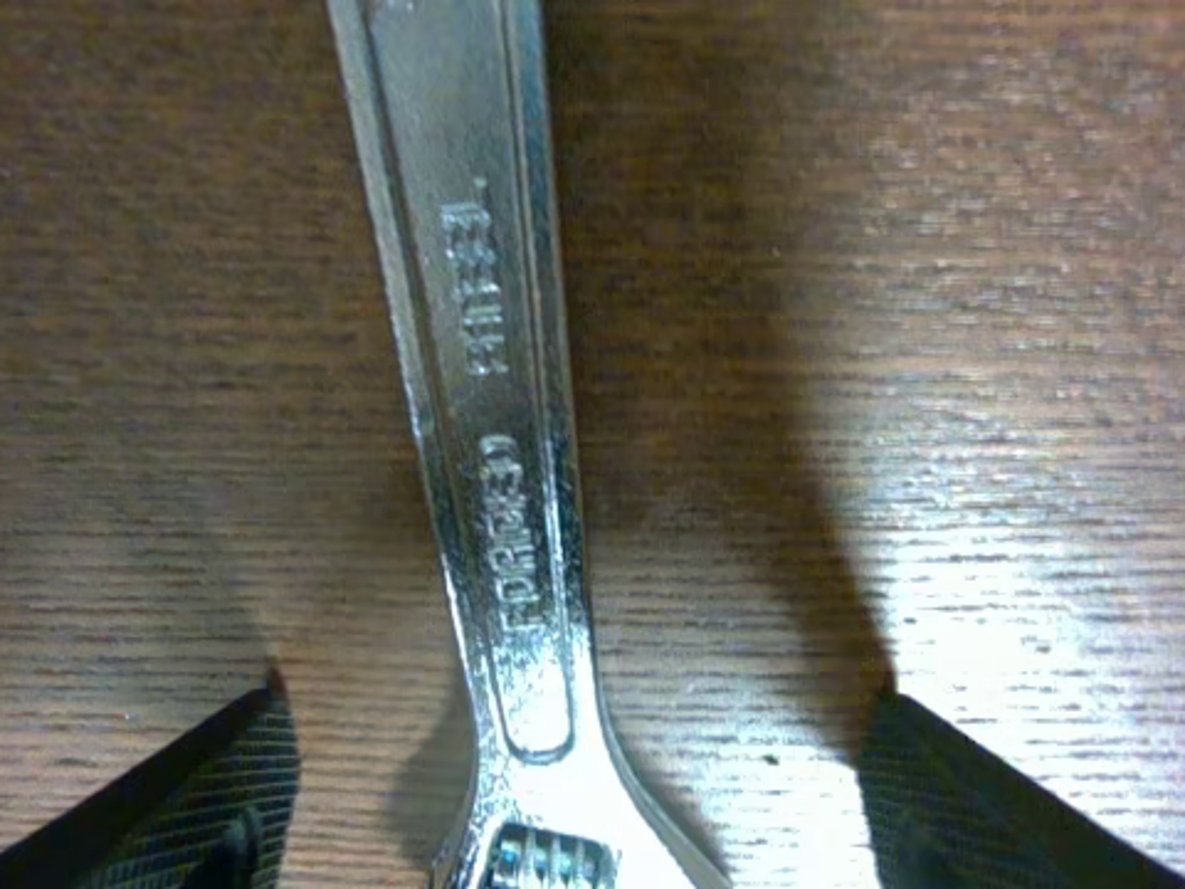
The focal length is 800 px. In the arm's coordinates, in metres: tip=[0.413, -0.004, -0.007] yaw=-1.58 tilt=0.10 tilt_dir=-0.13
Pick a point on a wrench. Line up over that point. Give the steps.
Wrench: at (497, 497)
Where the gripper would land: (573, 735)
Gap right in the image ≈ -0.007 m
Gap up in the image ≈ 0.032 m
Image right, in the arm's axes = (cos(yaw), sin(yaw)) = (cos(-1.58), sin(-1.58)) = (-0.009, -1.000)
Image up, in the arm's axes = (-sin(yaw), cos(yaw)) = (1.000, -0.009)
Move = gap right · image right + gap up · image up = -0.007 · (-0.009, -1.000) + 0.032 · (1.000, -0.009) = (0.032, 0.007) m
Goal = tip + move = (0.413, -0.004) + (0.032, 0.007) = (0.445, 0.003) m
Distance to move = √(0.032² + 0.007²) = 0.033 m
Lined up already (within 0.02 m)? 0.033 ≥ 0.02, so no
